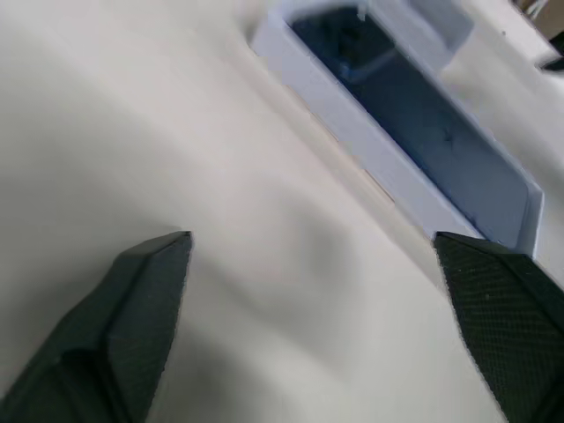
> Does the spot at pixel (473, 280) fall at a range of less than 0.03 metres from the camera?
no
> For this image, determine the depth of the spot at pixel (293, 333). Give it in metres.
0.116 metres
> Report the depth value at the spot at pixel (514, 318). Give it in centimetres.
6.7 centimetres
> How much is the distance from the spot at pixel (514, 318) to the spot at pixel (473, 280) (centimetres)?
1.5 centimetres
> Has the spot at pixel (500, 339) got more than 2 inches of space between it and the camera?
yes
